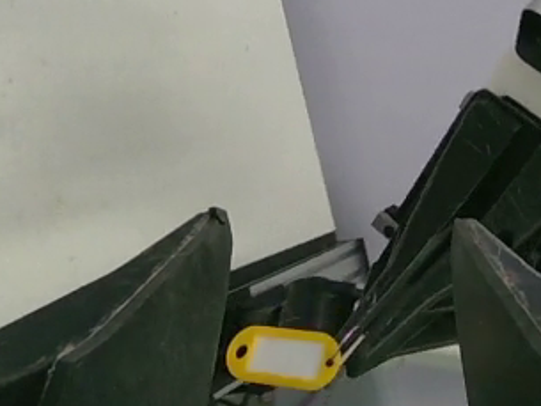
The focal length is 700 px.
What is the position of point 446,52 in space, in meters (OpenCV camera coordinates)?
(0.221, -0.190, 0.851)

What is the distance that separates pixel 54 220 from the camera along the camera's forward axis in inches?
23.03

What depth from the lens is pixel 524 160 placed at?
0.278 m

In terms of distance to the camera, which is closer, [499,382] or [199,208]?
[499,382]

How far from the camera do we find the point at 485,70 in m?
0.827

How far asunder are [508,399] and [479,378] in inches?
0.88

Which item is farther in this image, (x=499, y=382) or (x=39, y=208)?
(x=39, y=208)

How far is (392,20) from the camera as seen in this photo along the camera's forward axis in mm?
884

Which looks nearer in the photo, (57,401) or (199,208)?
(57,401)

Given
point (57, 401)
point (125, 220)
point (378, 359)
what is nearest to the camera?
point (57, 401)

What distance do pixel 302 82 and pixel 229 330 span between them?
402 mm

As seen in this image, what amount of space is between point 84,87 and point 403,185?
44.4 cm

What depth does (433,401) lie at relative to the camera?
0.928 meters

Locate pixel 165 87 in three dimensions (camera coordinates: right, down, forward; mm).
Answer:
(-103, -116, 708)

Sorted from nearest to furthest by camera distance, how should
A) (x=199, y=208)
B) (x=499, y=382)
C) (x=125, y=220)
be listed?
(x=499, y=382) → (x=125, y=220) → (x=199, y=208)

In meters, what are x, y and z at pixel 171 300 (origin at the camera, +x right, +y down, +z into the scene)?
(-0.015, 0.015, 0.111)

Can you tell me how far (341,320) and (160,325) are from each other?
0.529m

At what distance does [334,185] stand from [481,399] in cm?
86.0

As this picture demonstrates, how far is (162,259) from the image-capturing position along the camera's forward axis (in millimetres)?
119

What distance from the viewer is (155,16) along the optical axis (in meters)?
0.712

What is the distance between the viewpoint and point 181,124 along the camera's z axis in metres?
0.719

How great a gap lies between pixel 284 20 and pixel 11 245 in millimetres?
494

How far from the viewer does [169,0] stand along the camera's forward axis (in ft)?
2.405
